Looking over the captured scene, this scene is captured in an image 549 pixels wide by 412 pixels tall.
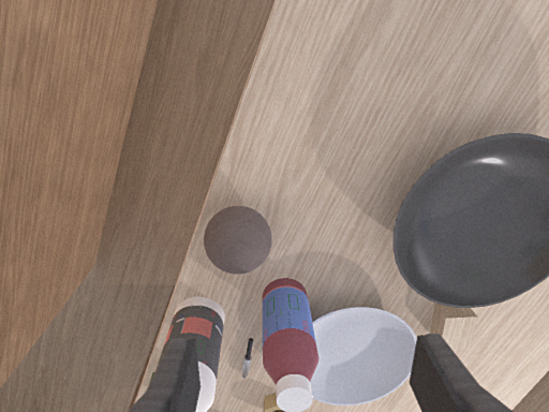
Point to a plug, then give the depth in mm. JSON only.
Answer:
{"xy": [247, 358], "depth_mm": 451}

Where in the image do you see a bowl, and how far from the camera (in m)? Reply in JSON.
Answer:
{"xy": [477, 222], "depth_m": 0.390}

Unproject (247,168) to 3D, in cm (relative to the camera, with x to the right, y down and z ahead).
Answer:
(-2.7, -3.7, 36.1)

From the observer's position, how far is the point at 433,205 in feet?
1.245

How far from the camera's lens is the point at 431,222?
1.272ft

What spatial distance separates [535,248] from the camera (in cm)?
38.2

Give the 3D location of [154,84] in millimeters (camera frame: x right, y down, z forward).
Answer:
(-334, -340, 1008)

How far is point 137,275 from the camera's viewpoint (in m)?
1.254

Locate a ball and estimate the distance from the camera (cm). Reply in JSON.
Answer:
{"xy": [237, 239], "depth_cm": 32.1}

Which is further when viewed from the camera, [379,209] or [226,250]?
[379,209]

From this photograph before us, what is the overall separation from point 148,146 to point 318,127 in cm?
84.8

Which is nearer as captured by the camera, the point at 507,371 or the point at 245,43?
the point at 507,371

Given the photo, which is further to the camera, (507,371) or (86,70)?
(86,70)

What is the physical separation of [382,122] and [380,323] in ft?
0.791

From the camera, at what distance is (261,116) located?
341 mm

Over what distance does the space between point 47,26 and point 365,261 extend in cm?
53.3

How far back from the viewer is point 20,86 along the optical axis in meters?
0.492

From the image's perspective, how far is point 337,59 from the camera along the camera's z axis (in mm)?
323

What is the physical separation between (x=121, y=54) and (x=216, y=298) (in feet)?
2.156

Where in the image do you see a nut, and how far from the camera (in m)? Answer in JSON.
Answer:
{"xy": [271, 403], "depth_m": 0.473}

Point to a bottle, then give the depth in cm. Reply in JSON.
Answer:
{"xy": [288, 343], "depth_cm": 32.4}

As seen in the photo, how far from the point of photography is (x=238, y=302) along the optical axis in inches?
16.74

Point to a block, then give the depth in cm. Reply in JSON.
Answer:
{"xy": [454, 325], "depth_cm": 41.5}
